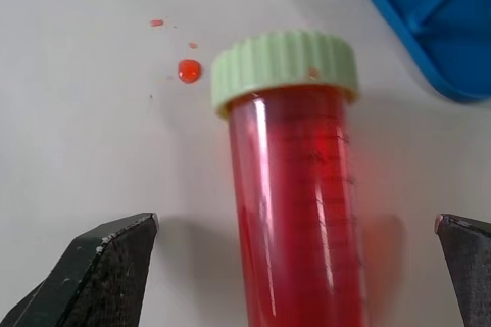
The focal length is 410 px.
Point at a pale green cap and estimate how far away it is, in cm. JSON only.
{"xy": [284, 68], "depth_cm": 8.7}
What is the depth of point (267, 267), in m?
0.090
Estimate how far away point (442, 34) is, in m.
0.121
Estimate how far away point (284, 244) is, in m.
0.088
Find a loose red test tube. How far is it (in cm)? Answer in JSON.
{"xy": [304, 287], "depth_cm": 8.7}
